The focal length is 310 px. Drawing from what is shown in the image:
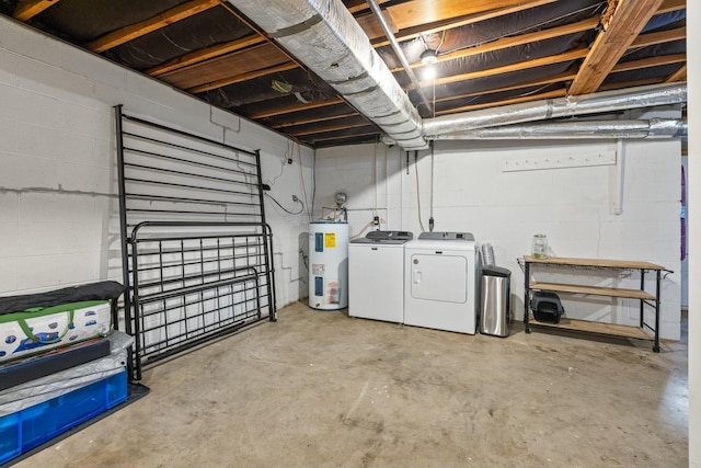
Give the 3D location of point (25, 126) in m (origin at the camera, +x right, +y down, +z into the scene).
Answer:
(-1.97, -0.65, 1.87)

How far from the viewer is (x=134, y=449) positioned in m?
1.53

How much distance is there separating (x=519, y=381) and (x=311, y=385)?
147 centimetres

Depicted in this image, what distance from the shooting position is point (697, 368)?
2.61 ft

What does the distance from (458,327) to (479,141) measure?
84.9 inches

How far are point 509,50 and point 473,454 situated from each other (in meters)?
2.56

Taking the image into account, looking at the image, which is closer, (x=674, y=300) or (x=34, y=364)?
(x=34, y=364)

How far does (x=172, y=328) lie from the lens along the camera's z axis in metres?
2.65

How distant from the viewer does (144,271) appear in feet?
8.07

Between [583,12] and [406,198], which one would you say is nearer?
[583,12]

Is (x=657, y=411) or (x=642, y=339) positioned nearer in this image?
(x=657, y=411)

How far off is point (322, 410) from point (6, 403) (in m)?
1.52

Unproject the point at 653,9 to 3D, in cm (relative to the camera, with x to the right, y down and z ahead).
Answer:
(159, -118, 161)

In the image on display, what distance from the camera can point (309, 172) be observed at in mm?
4613

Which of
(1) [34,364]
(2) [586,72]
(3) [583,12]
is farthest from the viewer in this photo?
(2) [586,72]

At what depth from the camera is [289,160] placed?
165 inches

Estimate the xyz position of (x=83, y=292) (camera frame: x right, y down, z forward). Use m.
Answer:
(-1.61, 0.35, 1.86)

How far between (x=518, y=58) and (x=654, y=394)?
247 cm

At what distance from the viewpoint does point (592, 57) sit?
211cm

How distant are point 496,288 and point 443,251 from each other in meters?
0.62

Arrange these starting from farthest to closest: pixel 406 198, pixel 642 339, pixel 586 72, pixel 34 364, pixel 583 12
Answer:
pixel 406 198 > pixel 642 339 > pixel 586 72 > pixel 583 12 > pixel 34 364

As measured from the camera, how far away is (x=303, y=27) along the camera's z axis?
59.7 inches

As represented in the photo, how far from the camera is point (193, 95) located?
2904mm
